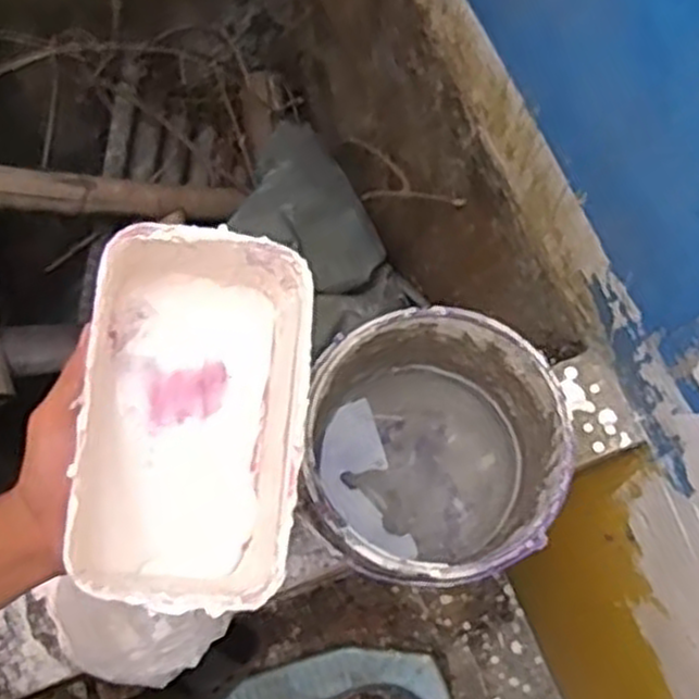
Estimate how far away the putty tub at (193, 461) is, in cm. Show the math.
Opposite edges: (223, 226), (170, 614)
Real span ≈ 21.4 cm
Span in pixels = √((223 − 170)² + (614 − 226)²) = 392 px
Focal length ≈ 840 px
Depth = focal length × real span ÷ span in pixels = 840 × 21.4 ÷ 392 = 45.9 cm
